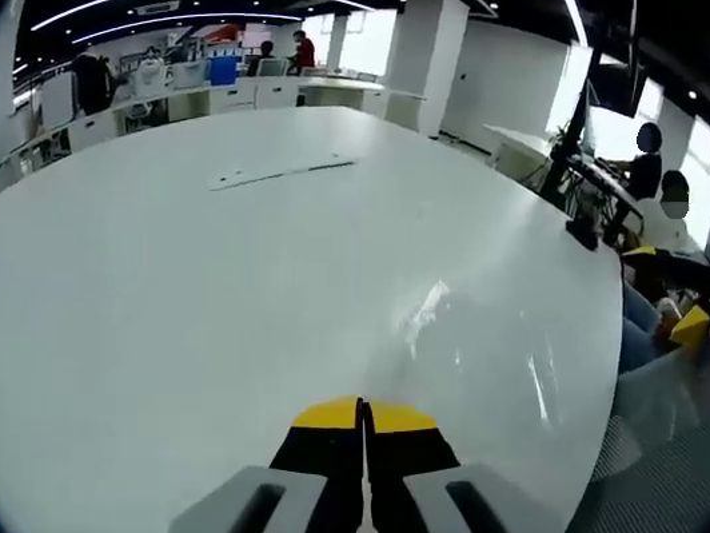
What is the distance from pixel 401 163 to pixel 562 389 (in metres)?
0.537

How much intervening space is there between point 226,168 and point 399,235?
0.334m

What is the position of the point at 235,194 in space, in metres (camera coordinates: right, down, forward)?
(-0.179, -0.108, 0.386)

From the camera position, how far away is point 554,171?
75.0 centimetres

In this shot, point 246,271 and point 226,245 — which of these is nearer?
point 246,271

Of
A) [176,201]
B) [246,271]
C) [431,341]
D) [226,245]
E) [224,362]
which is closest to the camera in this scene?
[224,362]

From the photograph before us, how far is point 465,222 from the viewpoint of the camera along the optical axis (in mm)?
430

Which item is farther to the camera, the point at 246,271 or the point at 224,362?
the point at 246,271

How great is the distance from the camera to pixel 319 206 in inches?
15.46

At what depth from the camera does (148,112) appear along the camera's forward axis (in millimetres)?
2679

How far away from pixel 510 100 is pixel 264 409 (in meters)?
5.022

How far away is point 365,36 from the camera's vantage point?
442.7 centimetres

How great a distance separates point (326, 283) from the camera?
0.911 feet

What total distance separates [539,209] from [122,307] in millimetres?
801

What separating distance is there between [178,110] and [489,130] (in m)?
3.910

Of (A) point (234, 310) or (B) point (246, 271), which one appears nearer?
(A) point (234, 310)

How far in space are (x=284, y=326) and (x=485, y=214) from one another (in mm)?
411

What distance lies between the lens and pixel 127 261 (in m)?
0.248

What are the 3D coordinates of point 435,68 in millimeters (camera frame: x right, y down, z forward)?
(1199, -2959, 3349)

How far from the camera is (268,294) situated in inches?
10.00

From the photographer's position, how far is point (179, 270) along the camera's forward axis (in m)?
0.255

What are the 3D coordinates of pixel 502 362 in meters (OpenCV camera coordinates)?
(0.140, 0.091, 0.231)

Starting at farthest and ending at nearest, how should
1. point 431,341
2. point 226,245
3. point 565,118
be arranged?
point 565,118 → point 226,245 → point 431,341
